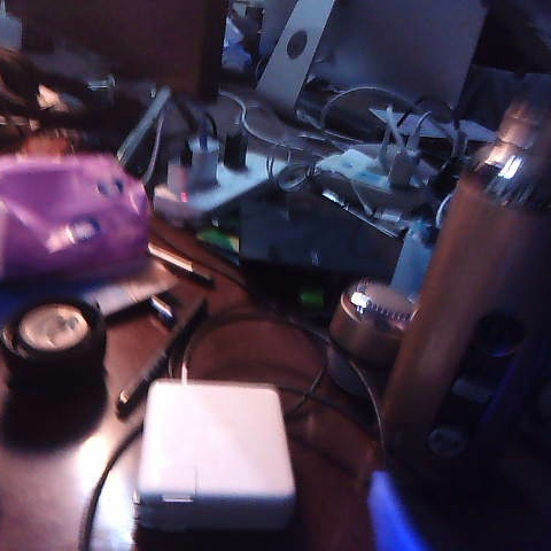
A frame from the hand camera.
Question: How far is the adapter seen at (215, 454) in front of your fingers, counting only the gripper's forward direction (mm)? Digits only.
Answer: 123

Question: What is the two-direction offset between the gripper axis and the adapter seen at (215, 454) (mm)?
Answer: left: 5 / down: 143

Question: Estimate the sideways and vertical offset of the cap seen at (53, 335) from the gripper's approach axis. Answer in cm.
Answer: left: 11.2 / down: 12.6

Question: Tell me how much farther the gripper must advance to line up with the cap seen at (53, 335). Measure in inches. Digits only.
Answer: 7.8

